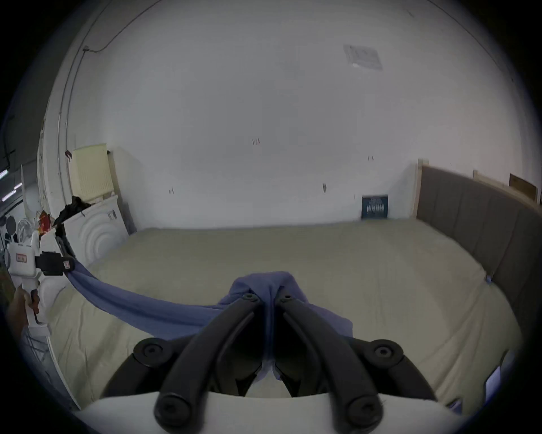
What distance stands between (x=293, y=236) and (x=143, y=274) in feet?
2.292

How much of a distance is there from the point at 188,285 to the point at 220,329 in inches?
20.00

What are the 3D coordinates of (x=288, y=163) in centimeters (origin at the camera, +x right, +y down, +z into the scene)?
(9.1, -27.6, 79.0)

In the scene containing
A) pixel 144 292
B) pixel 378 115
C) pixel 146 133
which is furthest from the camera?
pixel 146 133

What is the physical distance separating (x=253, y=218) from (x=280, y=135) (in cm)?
48.5

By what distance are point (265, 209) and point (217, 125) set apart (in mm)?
547

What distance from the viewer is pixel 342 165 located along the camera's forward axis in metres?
0.753

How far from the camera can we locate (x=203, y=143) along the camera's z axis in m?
0.804

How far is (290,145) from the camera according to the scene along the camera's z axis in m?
0.756

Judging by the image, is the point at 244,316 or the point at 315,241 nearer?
the point at 244,316

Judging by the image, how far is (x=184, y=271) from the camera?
1.765 feet

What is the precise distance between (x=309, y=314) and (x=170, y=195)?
115.3cm

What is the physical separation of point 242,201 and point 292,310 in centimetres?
85.3

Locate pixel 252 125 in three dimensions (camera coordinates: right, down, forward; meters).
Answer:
(-0.097, -0.477, 0.739)

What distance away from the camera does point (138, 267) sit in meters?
0.560

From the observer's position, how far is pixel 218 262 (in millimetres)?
582

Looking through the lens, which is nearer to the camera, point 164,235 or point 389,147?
point 389,147

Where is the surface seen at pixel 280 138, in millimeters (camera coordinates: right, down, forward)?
(47, -401, 748)

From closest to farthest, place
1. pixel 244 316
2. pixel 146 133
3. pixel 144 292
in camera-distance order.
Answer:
pixel 244 316
pixel 144 292
pixel 146 133

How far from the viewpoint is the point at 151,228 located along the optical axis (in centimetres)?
104.6

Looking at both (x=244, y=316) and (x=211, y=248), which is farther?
(x=211, y=248)

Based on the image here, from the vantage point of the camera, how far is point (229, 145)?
2.603 feet

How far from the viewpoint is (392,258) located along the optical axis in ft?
1.449
